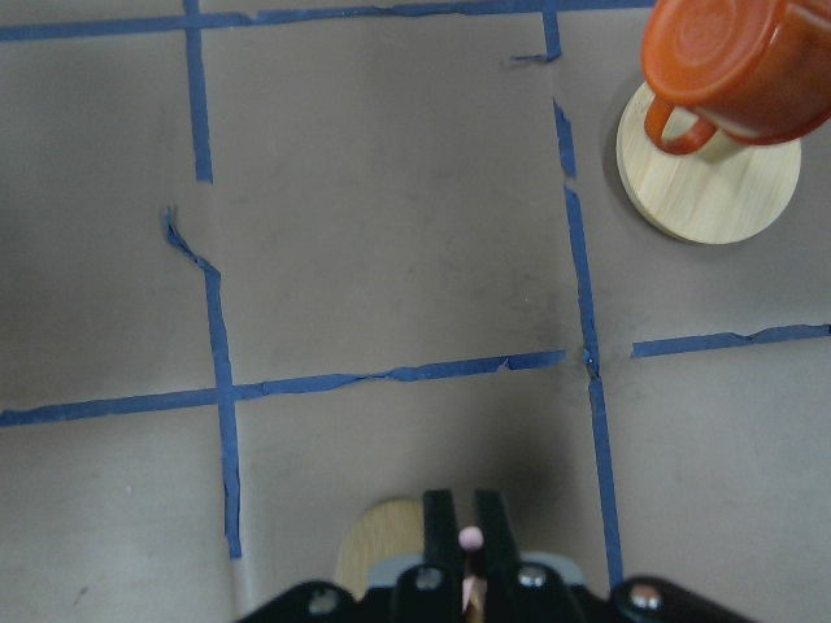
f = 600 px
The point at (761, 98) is 14.8 centimeters above the table.
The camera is 38.5 centimeters above the table.
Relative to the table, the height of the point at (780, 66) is 15.9 centimeters.
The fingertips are 22.3 centimeters off the table.
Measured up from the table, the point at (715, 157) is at 2.1 centimeters.
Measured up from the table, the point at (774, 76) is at 15.7 centimeters.
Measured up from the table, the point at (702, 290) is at 0.0 centimeters.
